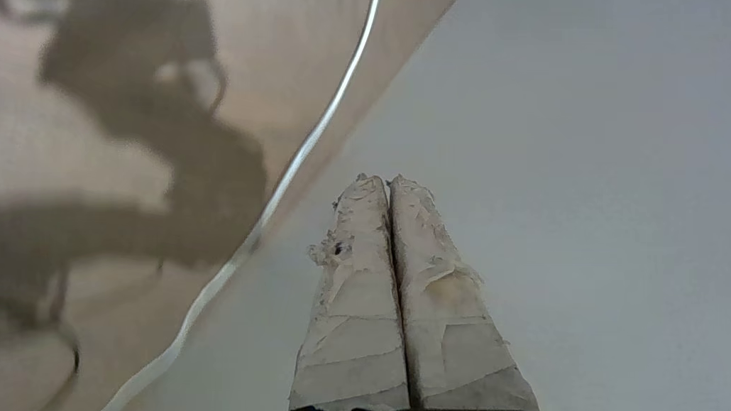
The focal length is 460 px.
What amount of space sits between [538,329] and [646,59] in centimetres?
28.5

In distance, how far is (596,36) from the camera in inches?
19.66

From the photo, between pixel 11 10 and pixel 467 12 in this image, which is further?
pixel 467 12

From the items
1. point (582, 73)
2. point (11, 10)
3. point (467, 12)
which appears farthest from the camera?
point (467, 12)

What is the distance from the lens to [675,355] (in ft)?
1.243

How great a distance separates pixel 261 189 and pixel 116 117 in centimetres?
21.1

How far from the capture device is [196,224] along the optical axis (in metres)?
0.605

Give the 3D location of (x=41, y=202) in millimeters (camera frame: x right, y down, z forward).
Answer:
(-346, -3, 474)

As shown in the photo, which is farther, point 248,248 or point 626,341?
point 248,248

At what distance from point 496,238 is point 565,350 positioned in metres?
0.131

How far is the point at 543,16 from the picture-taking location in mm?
543

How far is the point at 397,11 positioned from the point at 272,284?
412mm

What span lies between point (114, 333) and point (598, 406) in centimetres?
59.6

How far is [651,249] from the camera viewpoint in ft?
1.350

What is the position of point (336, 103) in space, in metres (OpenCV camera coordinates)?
(-0.039, -0.134, 0.614)

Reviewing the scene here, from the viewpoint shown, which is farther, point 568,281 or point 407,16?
point 407,16

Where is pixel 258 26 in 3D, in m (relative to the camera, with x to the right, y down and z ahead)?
(-0.116, -0.193, 0.497)

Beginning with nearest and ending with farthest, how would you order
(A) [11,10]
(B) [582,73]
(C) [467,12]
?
(A) [11,10] < (B) [582,73] < (C) [467,12]

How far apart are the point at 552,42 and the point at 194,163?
0.438 metres

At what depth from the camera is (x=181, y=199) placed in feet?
1.863

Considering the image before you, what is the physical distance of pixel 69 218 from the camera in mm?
500

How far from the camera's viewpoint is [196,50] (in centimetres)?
47.5

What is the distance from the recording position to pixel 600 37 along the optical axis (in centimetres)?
49.6
